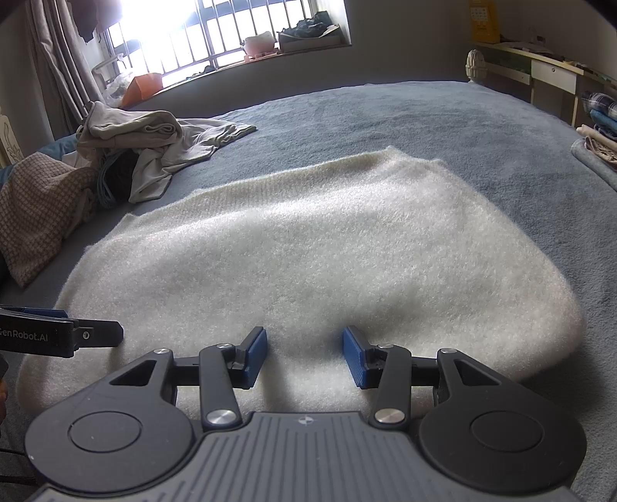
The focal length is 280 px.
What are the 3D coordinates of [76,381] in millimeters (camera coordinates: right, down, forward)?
(-157, 80, 138)

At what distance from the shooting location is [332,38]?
1.269m

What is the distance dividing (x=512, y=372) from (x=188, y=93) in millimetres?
1725

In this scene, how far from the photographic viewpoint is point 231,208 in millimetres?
295

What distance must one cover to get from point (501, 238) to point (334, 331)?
14.0 centimetres

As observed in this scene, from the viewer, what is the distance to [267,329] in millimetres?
170

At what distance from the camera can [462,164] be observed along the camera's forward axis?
0.325m

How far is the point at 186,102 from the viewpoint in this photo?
4.336 feet

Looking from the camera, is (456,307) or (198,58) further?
(198,58)

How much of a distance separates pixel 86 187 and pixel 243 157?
347 millimetres

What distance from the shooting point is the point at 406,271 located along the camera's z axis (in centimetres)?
17.9

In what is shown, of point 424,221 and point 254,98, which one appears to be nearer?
point 424,221

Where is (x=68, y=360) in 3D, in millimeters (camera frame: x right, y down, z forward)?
(-190, 76, 162)

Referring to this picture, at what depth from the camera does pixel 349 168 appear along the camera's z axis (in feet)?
1.017

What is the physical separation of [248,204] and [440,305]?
21.3 centimetres

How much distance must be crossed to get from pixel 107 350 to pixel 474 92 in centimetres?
97.5

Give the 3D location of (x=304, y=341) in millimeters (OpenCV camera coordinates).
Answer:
(-1, 44, 160)

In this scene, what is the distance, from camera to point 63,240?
0.426m

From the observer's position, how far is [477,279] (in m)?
0.163

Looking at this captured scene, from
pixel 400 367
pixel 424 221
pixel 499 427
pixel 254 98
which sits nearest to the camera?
pixel 499 427

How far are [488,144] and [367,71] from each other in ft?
4.192

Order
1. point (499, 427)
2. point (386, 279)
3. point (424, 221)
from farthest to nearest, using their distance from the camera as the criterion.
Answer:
point (424, 221), point (386, 279), point (499, 427)

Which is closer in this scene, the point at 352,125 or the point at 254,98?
the point at 352,125
